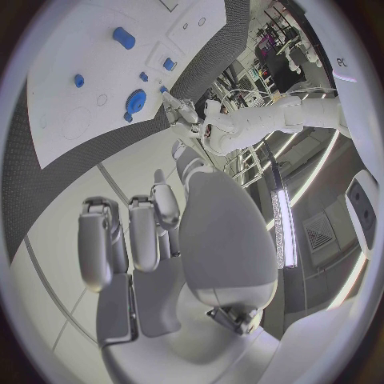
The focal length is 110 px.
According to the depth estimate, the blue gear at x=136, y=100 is twenty-two centimetres from the camera.
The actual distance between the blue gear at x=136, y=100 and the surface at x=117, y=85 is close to seven centimetres.
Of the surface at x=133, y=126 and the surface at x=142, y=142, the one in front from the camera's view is the surface at x=133, y=126.
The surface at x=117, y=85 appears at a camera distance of fifteen centimetres.
